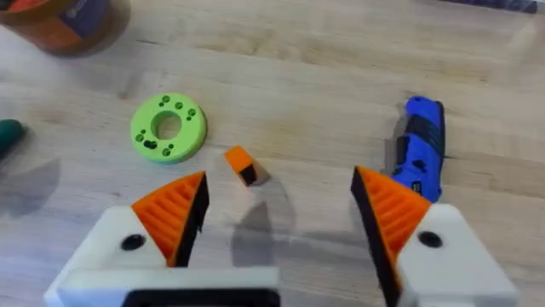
Q: Taking depth into account, what's the distance between the surface at (9, 129) and the surface at (232, 263)?
A: Measured point to point, the surface at (9, 129) and the surface at (232, 263) are 0.316 m apart.
Q: If I'm looking through this camera, how far away is the surface at (492, 97)?
A: The camera sees the surface at (492, 97) at a depth of 0.405 m.
Q: Tell me the distance from the viewpoint to the surface at (356, 155).
A: Looking through the camera, the surface at (356, 155) is about 0.387 m away.
Q: How far into the scene is the surface at (135, 17), counting from the camera?
A: The estimated depth of the surface at (135, 17) from the camera is 0.443 m.
Q: depth of the surface at (9, 129)
A: In this image, the depth of the surface at (9, 129) is roughly 0.377 m.
Q: What's the camera depth reading for the surface at (197, 131)?
A: In this image, the depth of the surface at (197, 131) is roughly 0.376 m.
